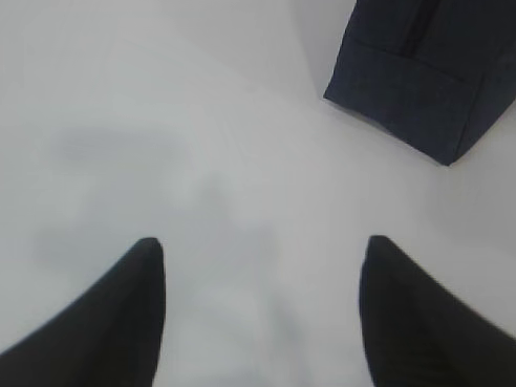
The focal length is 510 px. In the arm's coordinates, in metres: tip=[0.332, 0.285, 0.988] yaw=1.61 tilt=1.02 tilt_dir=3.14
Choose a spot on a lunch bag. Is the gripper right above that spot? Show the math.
Lunch bag: pixel (450, 28)
Where the gripper would land: below the image
Offset right in the image: about 0.101 m
Offset up in the image: about 0.161 m
Image right, in the arm's axes = (cos(yaw), sin(yaw)) = (cos(1.61), sin(1.61)) = (-0.039, 0.999)
Image up, in the arm's axes = (-sin(yaw), cos(yaw)) = (-0.999, -0.039)
Move = offset right * image right + offset up * image up = 0.101 * (-0.039, 0.999) + 0.161 * (-0.999, -0.039) = (-0.165, 0.095) m
New position = tip + move = (0.332, 0.285) + (-0.165, 0.095) = (0.167, 0.380) m
Length of the move = sqrt((-0.165)^2 + 0.095^2) = 0.190 m
Lined up (within 0.02 m)? 0.190 >= 0.02, so no
